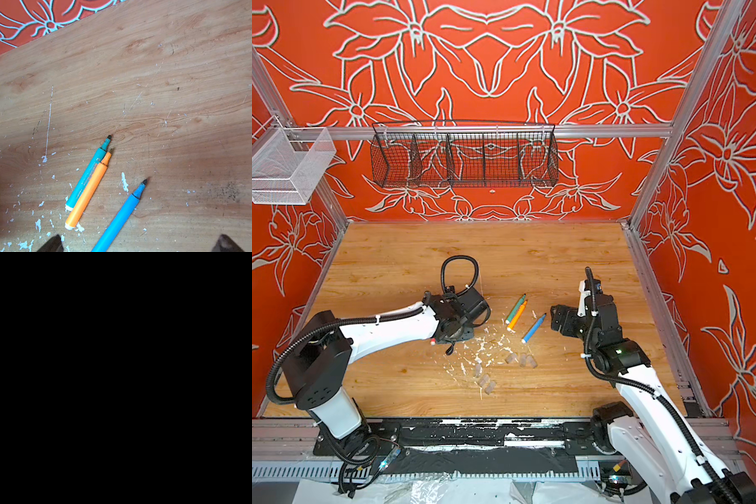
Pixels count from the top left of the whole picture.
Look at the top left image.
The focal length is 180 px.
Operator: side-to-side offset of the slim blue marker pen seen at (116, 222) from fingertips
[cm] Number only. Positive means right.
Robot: -2.7
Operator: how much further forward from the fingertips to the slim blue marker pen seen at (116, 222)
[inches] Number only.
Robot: 3.9
